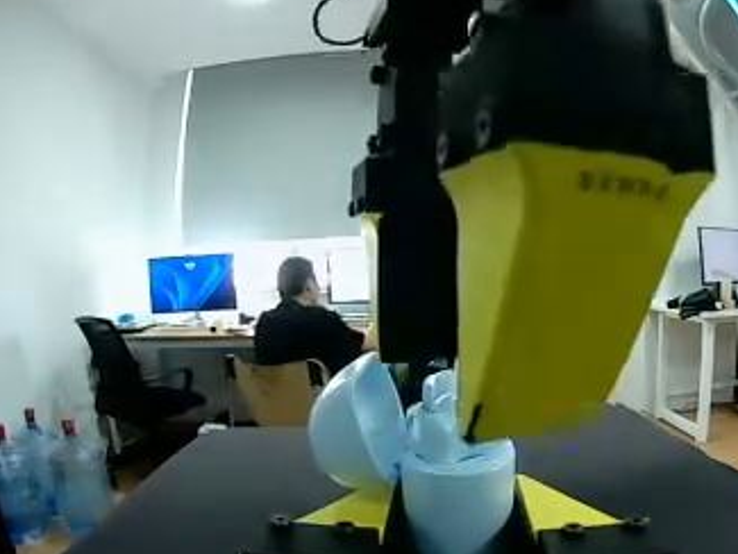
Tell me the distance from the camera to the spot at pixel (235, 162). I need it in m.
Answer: 3.01
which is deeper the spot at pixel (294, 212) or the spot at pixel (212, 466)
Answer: spot at pixel (294, 212)
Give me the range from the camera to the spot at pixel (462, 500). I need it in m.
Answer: 0.08
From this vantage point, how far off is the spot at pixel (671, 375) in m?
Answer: 2.45
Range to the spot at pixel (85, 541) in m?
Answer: 0.35
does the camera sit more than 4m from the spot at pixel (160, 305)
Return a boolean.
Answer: false
